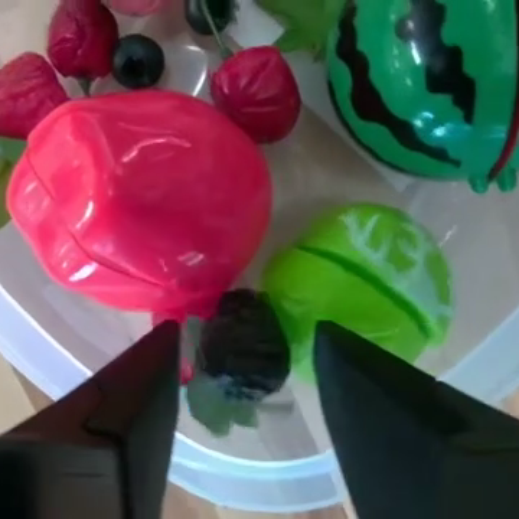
If each half of the frame held a separate inventory, which half's inventory, right or left, would contain the dark berry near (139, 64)?
A. right
B. left
=> B.
If you stood in front of the camera, facing it, which way, right or left, would you turn your head to look straight at the dark berry?
A. right
B. left
=> A.
